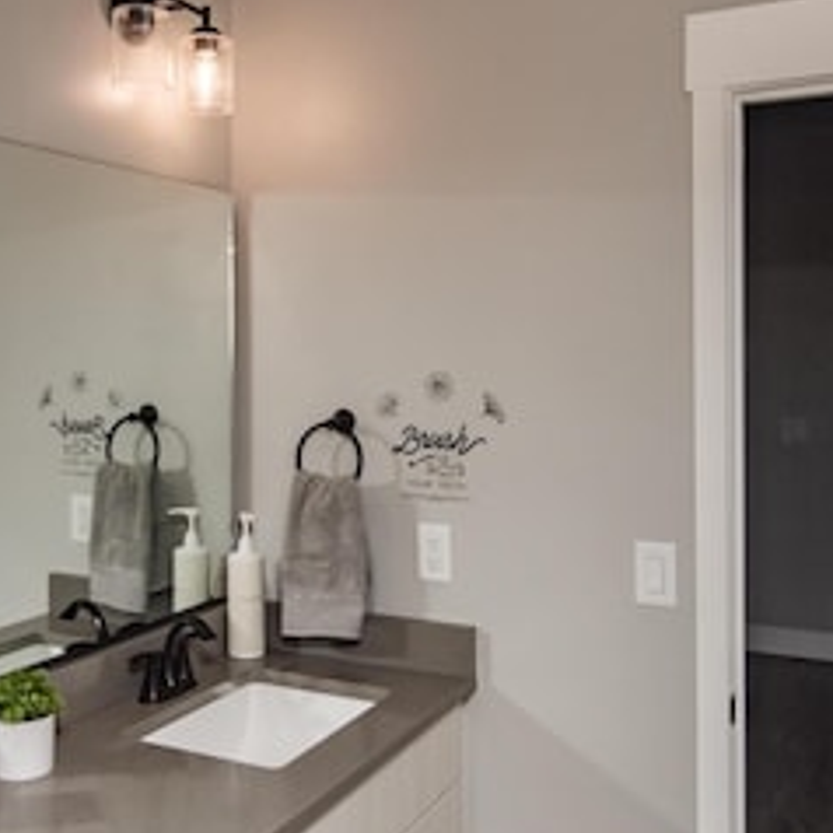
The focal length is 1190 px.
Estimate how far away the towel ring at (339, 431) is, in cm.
242.3
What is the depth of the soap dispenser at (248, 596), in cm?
239.1
